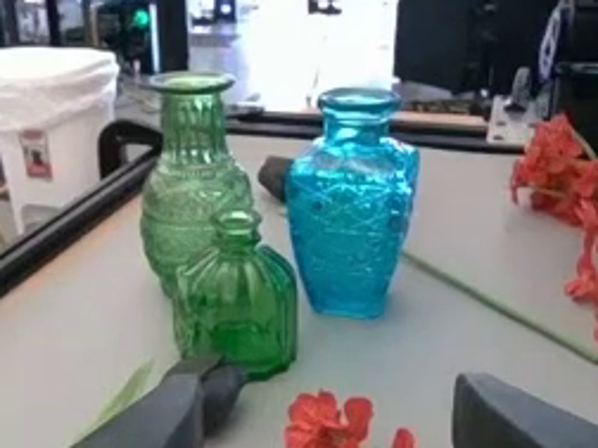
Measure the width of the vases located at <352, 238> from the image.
Looks like 6.9cm.
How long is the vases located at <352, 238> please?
It comes to about 13.3cm.
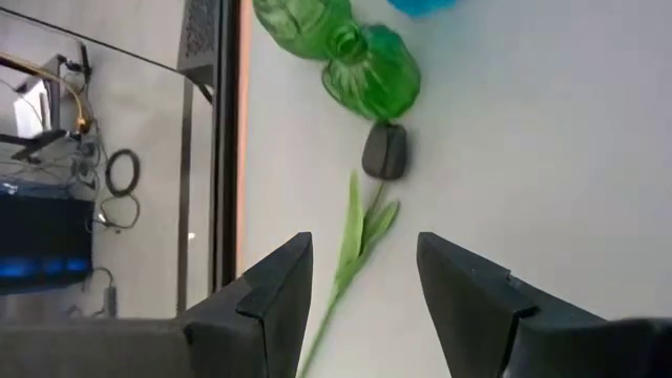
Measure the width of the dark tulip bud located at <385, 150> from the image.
Looks like 3.4cm.
